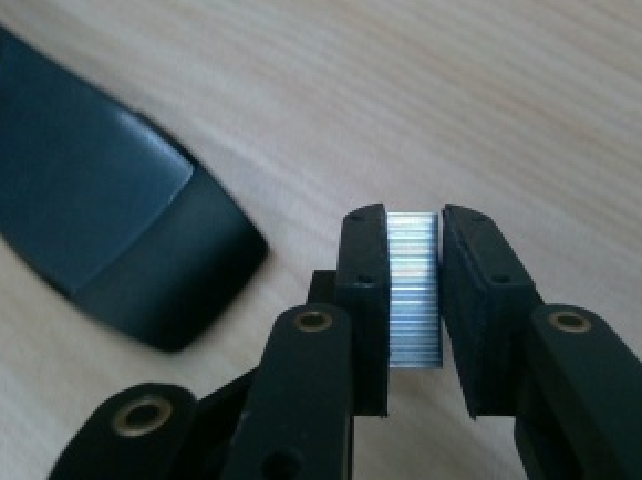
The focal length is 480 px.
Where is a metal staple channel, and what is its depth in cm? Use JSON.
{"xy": [410, 226], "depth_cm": 10.5}
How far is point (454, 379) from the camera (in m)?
0.120
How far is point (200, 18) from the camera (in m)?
0.167
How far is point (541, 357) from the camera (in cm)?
6.6
